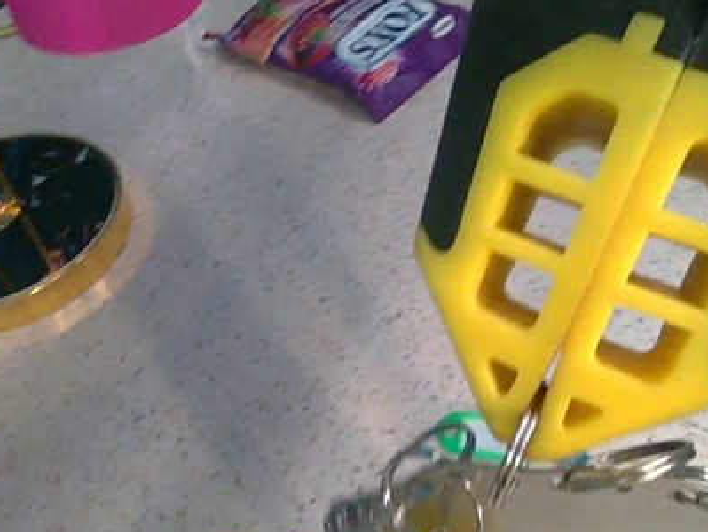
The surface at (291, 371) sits thirty-four centimetres from the camera.
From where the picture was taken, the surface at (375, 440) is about thirty-one centimetres away.
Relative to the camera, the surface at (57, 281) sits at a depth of thirty-seven centimetres.
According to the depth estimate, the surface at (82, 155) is forty-three centimetres from the camera.
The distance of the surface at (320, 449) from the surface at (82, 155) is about twenty-five centimetres.
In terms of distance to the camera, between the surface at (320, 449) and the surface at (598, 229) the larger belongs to the surface at (320, 449).
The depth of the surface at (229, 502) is twenty-nine centimetres.
